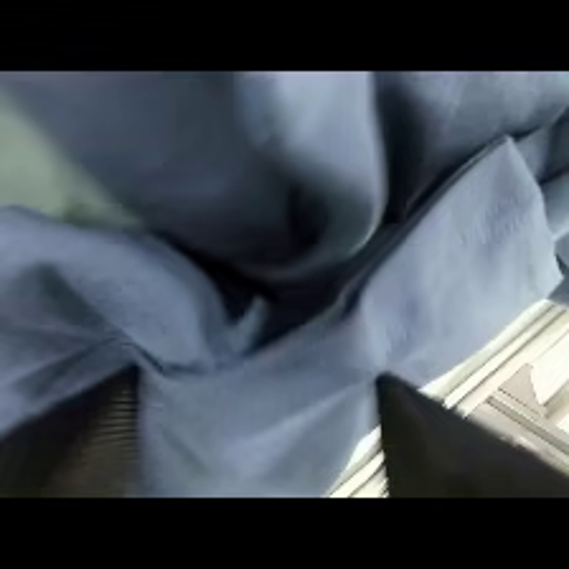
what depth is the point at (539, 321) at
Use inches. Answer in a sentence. The estimated depth of the point at (539, 321) from the camera is 15.5 inches.
